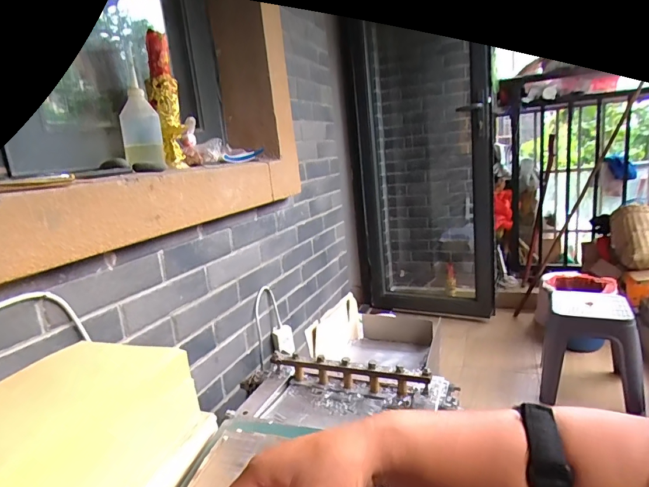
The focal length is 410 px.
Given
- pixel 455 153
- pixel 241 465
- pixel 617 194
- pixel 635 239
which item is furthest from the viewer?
pixel 455 153

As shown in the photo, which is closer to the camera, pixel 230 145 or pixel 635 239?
pixel 230 145

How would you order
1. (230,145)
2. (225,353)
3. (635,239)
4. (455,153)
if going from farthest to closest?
(455,153), (635,239), (230,145), (225,353)

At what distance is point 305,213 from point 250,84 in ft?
1.579

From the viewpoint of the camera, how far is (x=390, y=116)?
2554 mm

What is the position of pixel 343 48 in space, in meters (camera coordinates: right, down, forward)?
(0.113, -1.157, 2.443)

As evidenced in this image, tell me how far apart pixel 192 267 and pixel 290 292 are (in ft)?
1.645

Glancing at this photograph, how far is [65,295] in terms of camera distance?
613 millimetres

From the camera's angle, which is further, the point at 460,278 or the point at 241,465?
the point at 460,278

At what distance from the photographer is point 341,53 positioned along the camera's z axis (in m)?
2.465

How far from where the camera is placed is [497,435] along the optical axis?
29.8cm

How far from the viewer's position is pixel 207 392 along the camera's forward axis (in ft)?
3.097

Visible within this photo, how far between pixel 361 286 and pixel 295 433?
2303 mm

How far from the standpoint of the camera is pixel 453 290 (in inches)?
108.18

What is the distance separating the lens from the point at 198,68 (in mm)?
1084

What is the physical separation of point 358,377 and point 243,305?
44.5cm

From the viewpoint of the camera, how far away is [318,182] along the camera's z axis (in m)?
1.531

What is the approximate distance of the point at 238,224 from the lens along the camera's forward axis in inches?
41.71

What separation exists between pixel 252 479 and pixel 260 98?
1.041 meters

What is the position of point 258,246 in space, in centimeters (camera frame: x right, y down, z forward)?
(-18.8, 0.7, 116.6)

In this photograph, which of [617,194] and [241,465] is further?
[617,194]

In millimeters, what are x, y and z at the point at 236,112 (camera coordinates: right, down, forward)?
(-255, -376, 1185)

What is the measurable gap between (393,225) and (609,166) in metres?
1.272
